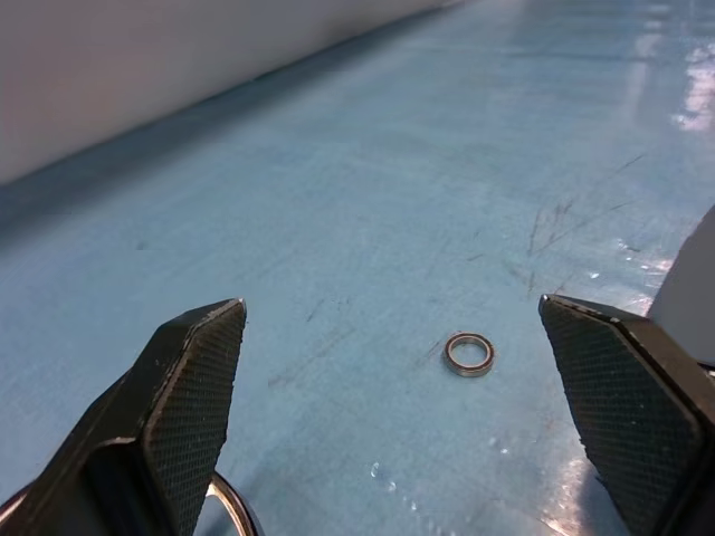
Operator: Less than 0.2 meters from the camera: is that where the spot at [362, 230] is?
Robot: no
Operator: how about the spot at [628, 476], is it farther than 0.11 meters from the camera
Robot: no
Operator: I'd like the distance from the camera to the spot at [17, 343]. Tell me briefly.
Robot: 0.222 meters from the camera.
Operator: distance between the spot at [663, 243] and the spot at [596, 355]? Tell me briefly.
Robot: Approximately 0.173 meters.
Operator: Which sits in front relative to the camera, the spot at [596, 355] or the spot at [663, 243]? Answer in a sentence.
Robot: The spot at [596, 355] is nearer.
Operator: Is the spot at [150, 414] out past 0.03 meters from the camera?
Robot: yes
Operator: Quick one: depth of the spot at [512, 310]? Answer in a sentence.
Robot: That's 0.195 meters.
